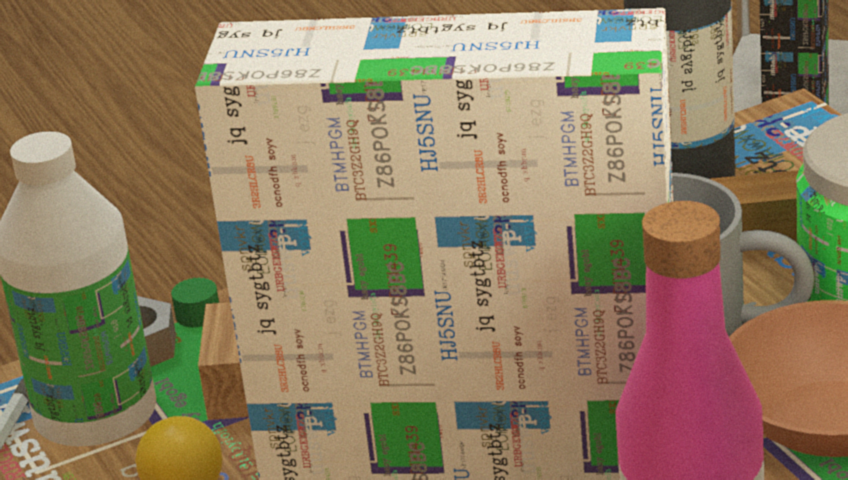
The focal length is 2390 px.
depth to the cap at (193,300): 131cm
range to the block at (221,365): 123cm
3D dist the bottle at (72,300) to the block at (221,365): 9cm
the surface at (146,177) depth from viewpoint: 291cm
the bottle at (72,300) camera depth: 119cm
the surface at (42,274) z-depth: 118cm
